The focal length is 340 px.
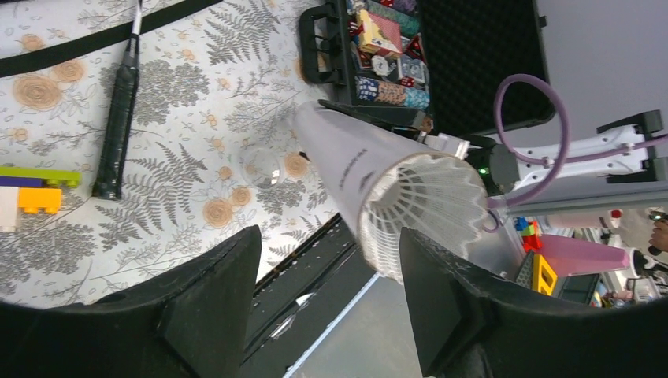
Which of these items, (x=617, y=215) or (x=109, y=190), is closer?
(x=109, y=190)

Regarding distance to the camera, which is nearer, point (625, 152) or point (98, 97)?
point (98, 97)

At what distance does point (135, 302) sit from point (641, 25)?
0.81 meters

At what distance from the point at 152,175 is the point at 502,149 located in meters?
0.42

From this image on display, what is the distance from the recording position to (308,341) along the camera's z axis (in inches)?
20.33

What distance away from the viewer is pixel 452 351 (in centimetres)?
8.4

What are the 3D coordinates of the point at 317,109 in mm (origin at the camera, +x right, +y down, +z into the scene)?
(-21, -99, 400)

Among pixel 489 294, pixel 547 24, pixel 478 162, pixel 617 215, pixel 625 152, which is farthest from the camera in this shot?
pixel 617 215

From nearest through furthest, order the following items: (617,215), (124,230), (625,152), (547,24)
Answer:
1. (124,230)
2. (625,152)
3. (547,24)
4. (617,215)

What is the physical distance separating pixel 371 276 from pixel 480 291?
54.5 centimetres

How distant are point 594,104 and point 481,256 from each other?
0.40m

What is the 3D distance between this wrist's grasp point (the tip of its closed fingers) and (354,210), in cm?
1.7

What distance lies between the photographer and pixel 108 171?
1.246 ft

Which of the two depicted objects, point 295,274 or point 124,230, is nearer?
point 124,230

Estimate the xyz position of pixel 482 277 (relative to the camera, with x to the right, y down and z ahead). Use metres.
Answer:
(0.039, 0.022, 0.089)

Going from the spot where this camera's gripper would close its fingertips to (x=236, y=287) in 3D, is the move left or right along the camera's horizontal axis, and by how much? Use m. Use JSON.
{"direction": "left", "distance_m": 0.030}

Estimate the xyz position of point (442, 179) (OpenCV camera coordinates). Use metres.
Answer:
(0.052, -0.007, 0.164)

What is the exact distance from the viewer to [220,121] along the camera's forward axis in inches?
19.15

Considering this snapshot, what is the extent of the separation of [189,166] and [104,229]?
124 millimetres

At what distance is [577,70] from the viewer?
65.0 centimetres

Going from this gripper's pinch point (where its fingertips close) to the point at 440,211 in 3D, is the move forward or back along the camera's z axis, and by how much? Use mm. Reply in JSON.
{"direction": "forward", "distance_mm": 25}

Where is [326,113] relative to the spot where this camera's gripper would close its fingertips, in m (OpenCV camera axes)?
(-0.007, -0.102, 0.206)

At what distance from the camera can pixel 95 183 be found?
0.37m

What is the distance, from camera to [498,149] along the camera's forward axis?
372 millimetres

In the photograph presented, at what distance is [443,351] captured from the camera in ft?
0.29

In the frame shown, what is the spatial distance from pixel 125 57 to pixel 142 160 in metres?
0.12

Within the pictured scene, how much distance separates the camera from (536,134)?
0.76 meters
